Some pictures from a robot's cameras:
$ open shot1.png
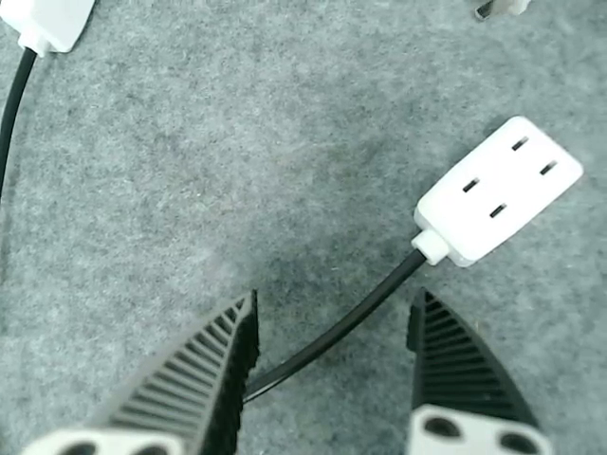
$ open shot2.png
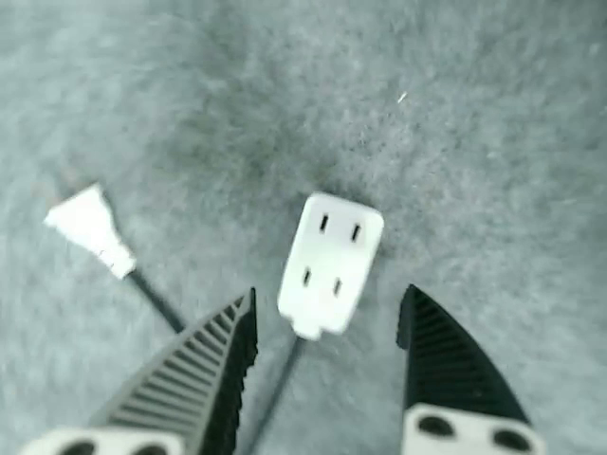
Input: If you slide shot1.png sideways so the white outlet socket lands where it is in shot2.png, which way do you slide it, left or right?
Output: Left
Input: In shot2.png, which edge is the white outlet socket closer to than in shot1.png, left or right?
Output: Left
